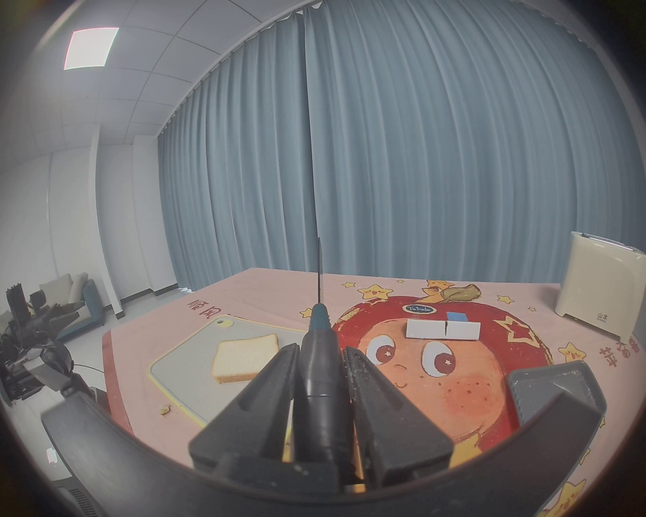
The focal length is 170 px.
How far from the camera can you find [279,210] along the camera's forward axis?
1.195 metres

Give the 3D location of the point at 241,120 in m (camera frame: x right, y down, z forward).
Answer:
(-0.665, -1.125, 1.111)

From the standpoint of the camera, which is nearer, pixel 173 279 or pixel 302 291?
pixel 302 291

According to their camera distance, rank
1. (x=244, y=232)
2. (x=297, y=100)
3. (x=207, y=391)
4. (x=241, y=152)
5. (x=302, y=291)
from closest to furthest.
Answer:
(x=207, y=391) → (x=302, y=291) → (x=297, y=100) → (x=241, y=152) → (x=244, y=232)

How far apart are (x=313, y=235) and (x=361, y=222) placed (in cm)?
31.9

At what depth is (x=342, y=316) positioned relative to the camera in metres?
0.325

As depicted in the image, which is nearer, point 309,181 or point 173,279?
point 309,181

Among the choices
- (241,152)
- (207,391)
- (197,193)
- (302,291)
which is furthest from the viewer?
(197,193)

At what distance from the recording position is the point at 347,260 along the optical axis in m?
1.053

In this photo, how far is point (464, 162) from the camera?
0.633 m

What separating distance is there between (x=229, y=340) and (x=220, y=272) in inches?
70.98

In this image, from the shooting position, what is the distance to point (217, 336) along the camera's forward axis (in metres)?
0.274

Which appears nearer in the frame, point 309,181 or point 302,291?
point 302,291

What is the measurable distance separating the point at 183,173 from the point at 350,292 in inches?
98.14

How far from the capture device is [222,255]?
1661 millimetres

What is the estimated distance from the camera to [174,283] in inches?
102.56

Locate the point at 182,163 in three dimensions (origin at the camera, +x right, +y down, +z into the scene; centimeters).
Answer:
(-176.7, -120.1, 166.7)

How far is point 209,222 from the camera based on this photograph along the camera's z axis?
1.635 metres

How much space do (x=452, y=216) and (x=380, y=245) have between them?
42.3 cm

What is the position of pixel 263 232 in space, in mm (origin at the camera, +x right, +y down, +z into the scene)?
(-469, -205, 1330)

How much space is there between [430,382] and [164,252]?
370.2 cm

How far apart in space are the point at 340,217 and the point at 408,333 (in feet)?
2.819

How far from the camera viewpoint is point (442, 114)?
614 millimetres
